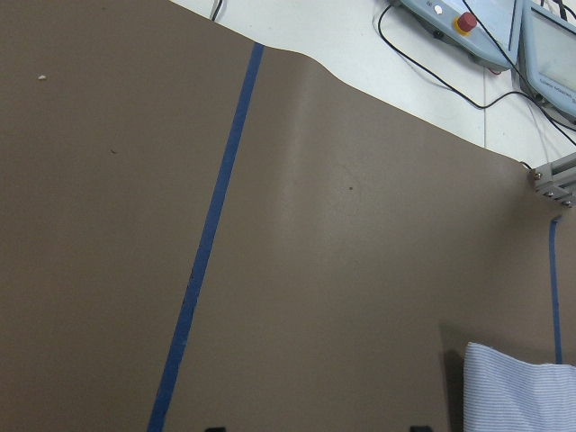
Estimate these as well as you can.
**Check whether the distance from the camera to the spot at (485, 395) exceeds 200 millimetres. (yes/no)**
yes

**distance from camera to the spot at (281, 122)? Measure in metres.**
It's 0.391 metres away.

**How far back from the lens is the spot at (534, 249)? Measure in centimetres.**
Looks like 48.3 centimetres.

